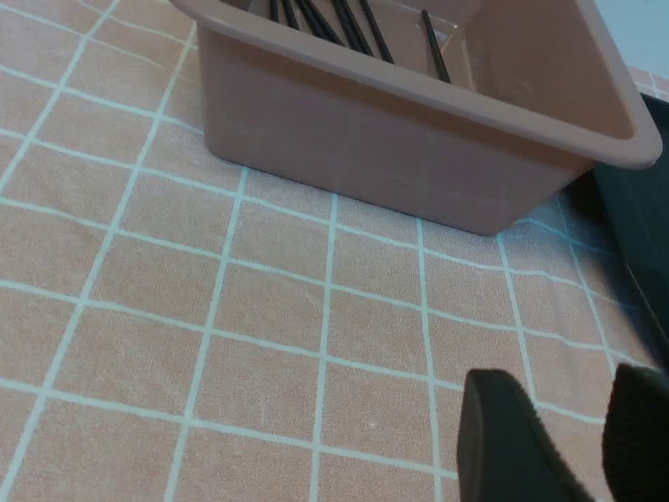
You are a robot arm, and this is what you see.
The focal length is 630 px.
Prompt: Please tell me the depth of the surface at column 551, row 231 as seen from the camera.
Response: Around 36.8 centimeters

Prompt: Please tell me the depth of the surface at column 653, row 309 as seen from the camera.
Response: Around 31.4 centimeters

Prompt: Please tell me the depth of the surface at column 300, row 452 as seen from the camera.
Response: Around 22.3 centimeters

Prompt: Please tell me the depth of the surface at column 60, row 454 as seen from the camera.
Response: Around 19.6 centimeters

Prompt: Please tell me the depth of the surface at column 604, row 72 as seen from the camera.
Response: Around 32.9 centimeters

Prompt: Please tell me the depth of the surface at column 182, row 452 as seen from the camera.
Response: Around 21.0 centimeters

